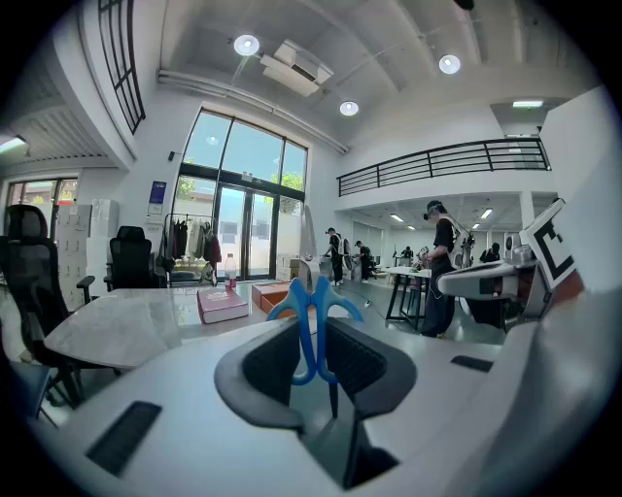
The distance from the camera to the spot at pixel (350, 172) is 470 cm.
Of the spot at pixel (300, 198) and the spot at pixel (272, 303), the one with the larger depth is the spot at pixel (300, 198).
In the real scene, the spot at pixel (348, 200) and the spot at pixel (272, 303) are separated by 457 cm, point to point.
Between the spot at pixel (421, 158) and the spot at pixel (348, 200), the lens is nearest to the spot at pixel (421, 158).
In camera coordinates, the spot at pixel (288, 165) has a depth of 413 cm.
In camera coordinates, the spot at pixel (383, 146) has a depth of 373 cm.
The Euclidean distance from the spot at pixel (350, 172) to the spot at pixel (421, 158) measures 233 cm.
